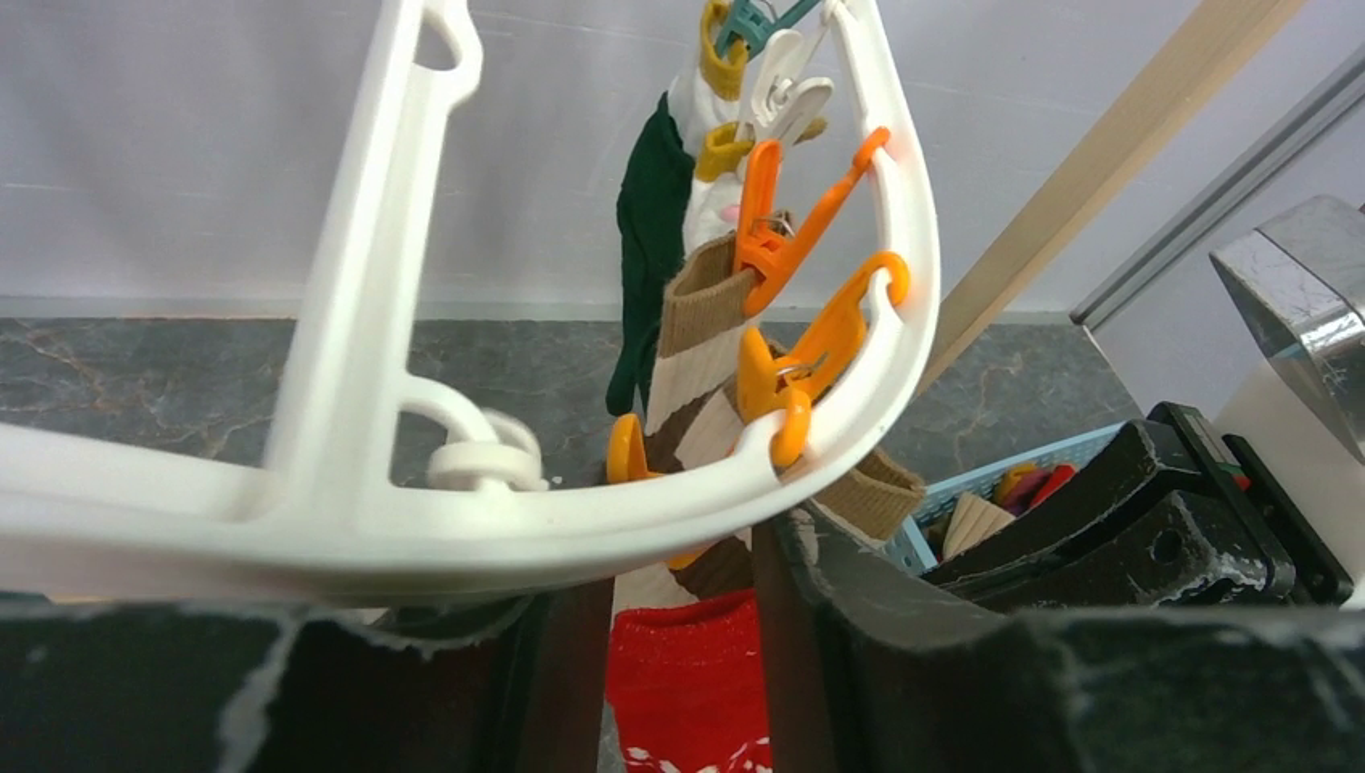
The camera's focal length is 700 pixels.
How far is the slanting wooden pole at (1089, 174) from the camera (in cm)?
30.3
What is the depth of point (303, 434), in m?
0.08
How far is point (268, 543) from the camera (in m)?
0.07
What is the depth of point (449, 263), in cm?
54.9
